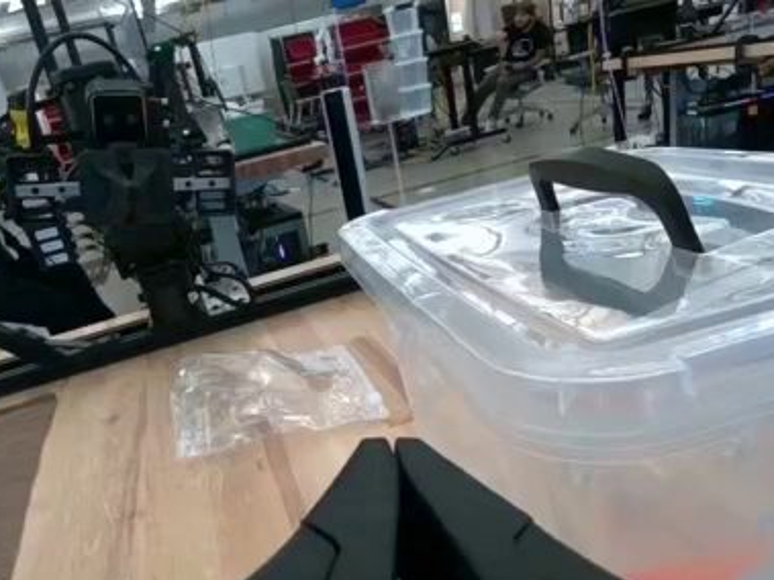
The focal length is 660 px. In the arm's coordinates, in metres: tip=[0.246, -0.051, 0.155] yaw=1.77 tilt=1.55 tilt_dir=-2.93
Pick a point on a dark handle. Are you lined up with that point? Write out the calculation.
Dark handle: at (625, 172)
Where the gripper would land if lowered vertically: below the picture
Offset right in the picture: about 0.096 m
Offset up in the picture: about 0.143 m
Picture right, in the arm's axes = (cos(yaw), sin(yaw)) = (cos(1.77), sin(1.77)) = (-0.198, 0.980)
Picture up, in the arm's axes = (-sin(yaw), cos(yaw)) = (-0.980, -0.198)
Move = offset right * picture right + offset up * picture up = 0.096 * (-0.198, 0.980) + 0.143 * (-0.980, -0.198) = (-0.159, 0.066) m
Target = tip + move = (0.246, -0.051) + (-0.159, 0.066) = (0.087, 0.015) m
Length of the move = sqrt((-0.159)^2 + 0.066^2) = 0.172 m
Lined up (within 0.02 m)? 0.172 >= 0.02, so no
